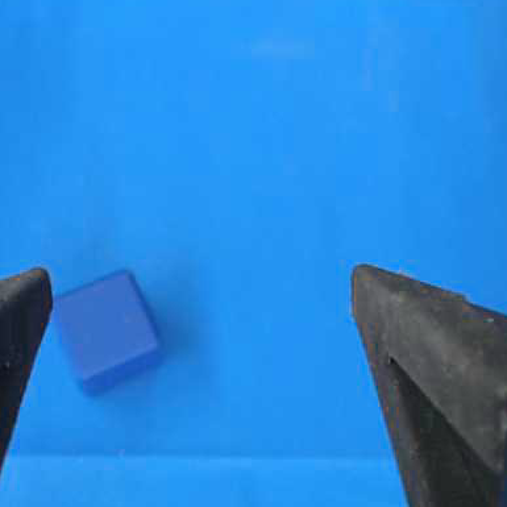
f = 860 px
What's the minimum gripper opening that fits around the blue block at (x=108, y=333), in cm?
3.7 cm

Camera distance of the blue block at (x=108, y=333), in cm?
37.0 cm

